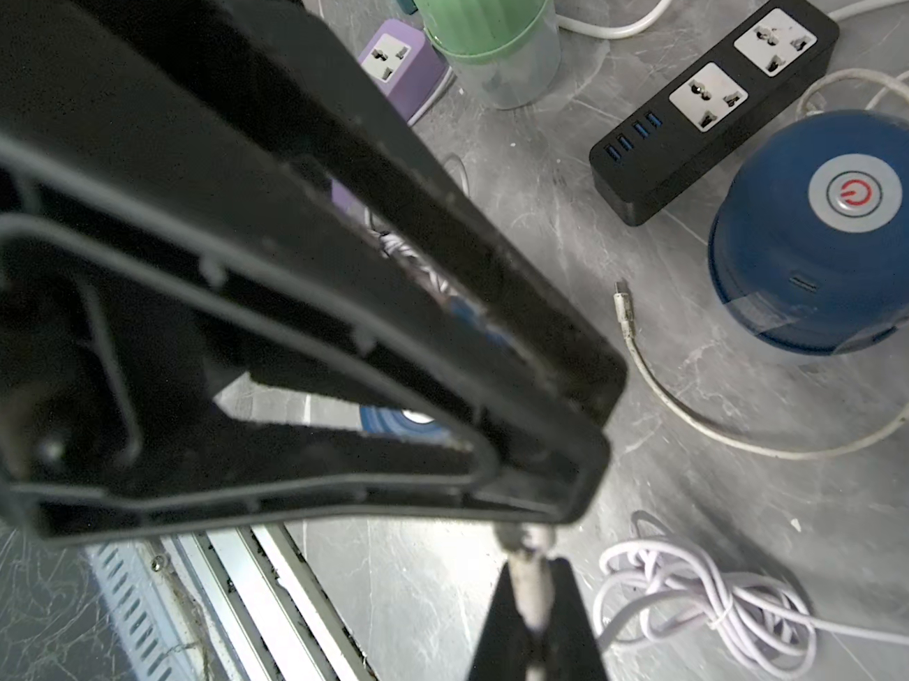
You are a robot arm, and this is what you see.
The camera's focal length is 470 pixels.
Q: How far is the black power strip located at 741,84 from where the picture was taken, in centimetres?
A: 28.3 centimetres
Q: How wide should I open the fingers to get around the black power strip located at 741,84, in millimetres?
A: 57 millimetres
